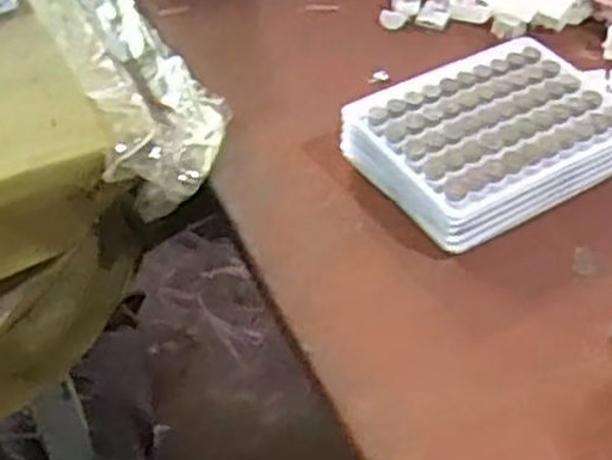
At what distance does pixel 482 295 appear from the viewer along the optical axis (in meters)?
0.398

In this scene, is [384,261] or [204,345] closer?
[384,261]

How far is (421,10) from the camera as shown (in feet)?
1.826

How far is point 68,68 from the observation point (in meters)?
0.452

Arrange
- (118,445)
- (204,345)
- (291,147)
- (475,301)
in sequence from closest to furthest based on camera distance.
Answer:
(475,301) → (291,147) → (118,445) → (204,345)

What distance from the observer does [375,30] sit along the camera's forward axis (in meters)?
0.548

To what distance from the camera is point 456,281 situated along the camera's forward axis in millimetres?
403

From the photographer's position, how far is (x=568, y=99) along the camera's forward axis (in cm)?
44.4

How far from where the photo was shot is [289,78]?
520 millimetres

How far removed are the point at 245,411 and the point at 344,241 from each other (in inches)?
24.46

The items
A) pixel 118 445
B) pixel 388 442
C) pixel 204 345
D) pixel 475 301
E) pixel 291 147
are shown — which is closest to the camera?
pixel 388 442

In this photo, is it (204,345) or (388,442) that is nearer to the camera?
(388,442)

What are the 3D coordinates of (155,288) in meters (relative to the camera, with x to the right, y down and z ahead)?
(-0.190, 0.073, 1.078)

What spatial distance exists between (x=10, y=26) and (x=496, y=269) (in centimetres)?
31.0

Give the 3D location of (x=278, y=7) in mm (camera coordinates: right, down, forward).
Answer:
(-19, -151, 570)

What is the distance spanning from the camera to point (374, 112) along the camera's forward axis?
0.431 m

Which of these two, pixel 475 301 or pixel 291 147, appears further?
pixel 291 147

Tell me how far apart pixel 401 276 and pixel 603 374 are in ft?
0.322

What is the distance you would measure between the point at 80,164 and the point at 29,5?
156 millimetres

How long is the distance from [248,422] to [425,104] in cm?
64.3

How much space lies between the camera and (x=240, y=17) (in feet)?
1.843

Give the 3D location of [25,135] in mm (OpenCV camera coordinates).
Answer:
(-139, -47, 419)

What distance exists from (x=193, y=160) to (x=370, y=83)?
0.123 m
